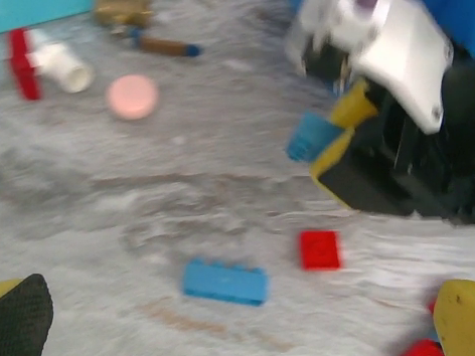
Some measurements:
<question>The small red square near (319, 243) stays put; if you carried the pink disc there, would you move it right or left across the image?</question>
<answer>right</answer>
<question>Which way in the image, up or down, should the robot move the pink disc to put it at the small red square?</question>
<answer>down</answer>
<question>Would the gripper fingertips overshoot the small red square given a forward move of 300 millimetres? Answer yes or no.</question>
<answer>yes</answer>
